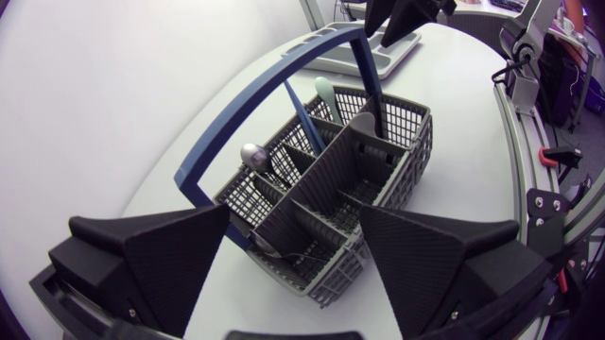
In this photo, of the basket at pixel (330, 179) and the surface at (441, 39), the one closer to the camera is the basket at pixel (330, 179).
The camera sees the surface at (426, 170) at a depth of 27.1 cm.
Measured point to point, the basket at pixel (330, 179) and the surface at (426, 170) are 15.6 cm apart.
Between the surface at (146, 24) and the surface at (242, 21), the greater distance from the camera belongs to the surface at (242, 21).
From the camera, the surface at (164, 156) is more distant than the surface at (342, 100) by 33.0 cm.
